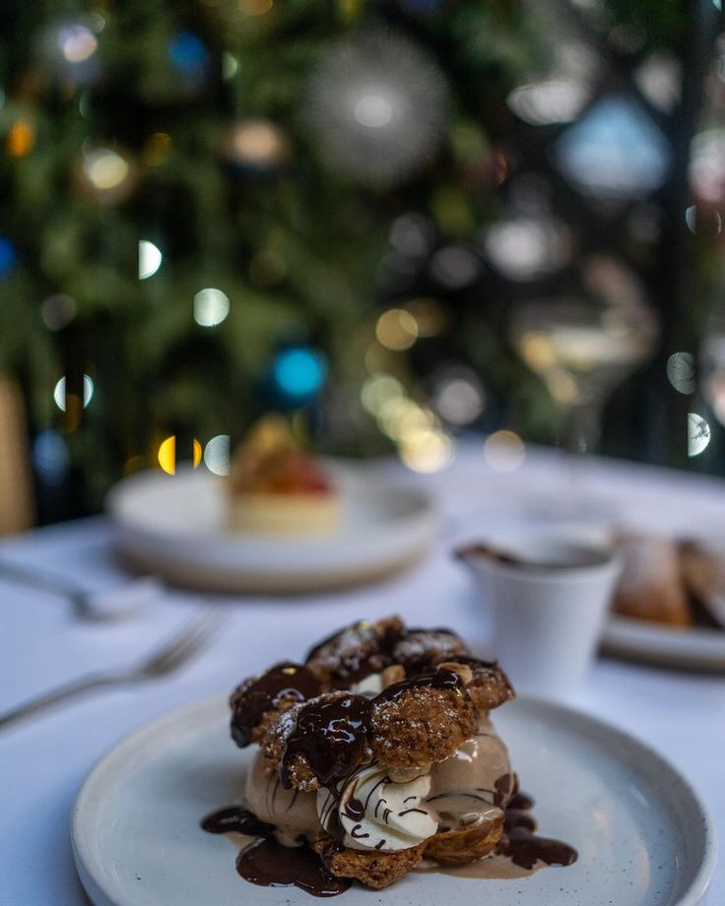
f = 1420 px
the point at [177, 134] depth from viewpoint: 1.4 meters
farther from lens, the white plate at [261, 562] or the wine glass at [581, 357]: the wine glass
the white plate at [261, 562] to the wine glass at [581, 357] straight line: 0.4 meters
